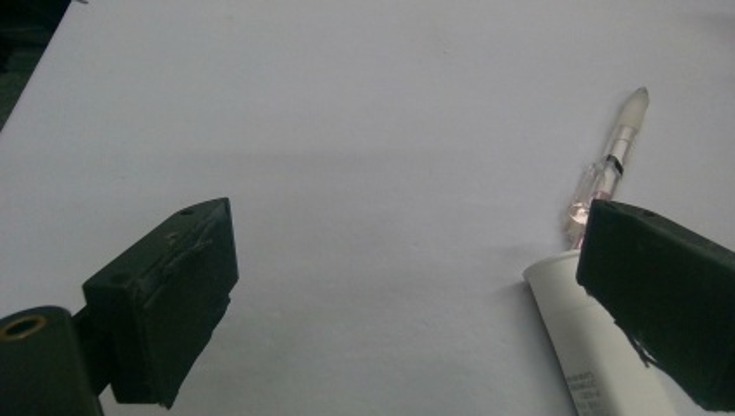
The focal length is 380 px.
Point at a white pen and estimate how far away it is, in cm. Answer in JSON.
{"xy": [604, 174], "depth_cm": 17.5}
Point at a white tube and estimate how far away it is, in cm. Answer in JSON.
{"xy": [616, 389], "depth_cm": 10.8}
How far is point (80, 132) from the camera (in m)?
0.153
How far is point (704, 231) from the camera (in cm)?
17.7
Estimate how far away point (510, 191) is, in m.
0.172
